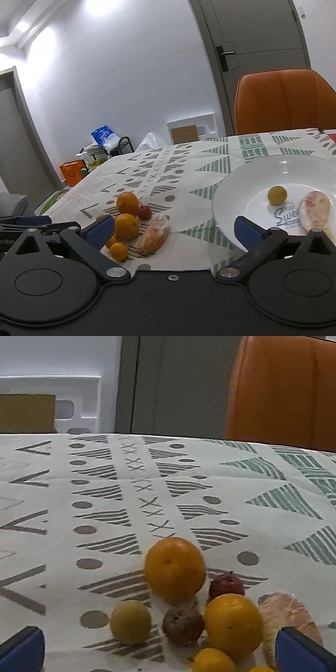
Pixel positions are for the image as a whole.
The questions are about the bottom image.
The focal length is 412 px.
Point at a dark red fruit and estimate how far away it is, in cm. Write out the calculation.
Location: (182, 625)
Edges: (176, 606), (190, 645)
Size in pixels = sqrt((190 - 176)**2 + (645 - 606)**2) = 41 px
Physical size ~ 2.6 cm
Distance from the camera = focal length * physical size / size in pixels = 412 * 2.6 / 41 = 26.1 cm
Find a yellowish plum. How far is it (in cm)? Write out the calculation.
Location: (130, 621)
Edges: (130, 600), (130, 645)
Size in pixels = 645 - 600 = 45 px
Physical size ~ 2.8 cm
Distance from the camera = focal length * physical size / size in pixels = 412 * 2.8 / 45 = 25.6 cm
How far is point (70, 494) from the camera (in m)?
0.389
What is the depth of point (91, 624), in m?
0.258
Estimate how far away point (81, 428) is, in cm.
169.4
